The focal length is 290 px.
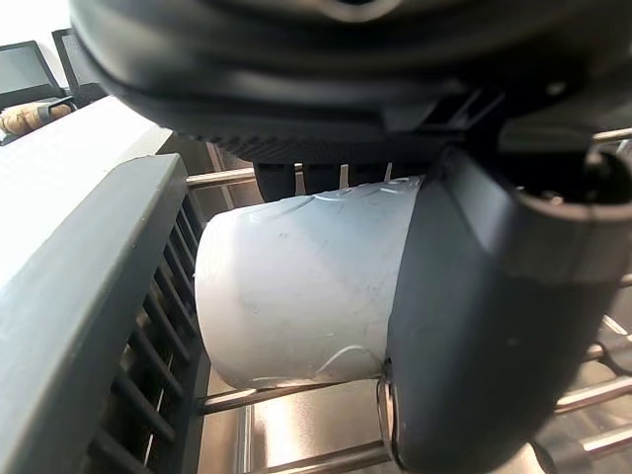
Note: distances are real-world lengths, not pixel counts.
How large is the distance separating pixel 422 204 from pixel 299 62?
36 millimetres

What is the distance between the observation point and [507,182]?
4.7 cm

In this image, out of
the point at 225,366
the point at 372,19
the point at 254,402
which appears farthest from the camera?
the point at 254,402

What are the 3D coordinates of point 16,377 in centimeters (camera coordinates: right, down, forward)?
(-7.8, 3.2, 7.2)

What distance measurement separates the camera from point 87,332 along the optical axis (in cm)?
8.4

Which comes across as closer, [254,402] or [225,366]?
[225,366]

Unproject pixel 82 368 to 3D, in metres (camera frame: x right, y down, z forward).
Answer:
(-0.068, 0.032, 0.080)

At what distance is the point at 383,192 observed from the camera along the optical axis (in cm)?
8.1

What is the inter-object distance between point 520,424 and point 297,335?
0.05 metres

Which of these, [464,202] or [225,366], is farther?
[225,366]

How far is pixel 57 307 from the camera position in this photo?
0.286 ft

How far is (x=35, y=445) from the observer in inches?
2.52

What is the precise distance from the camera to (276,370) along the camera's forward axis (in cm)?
8.3

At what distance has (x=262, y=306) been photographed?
0.08 m

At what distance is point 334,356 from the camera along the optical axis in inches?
3.14

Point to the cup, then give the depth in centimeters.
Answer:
[295,287], 7.7 centimeters

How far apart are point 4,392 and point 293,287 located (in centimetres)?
7.4

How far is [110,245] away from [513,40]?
0.413 ft
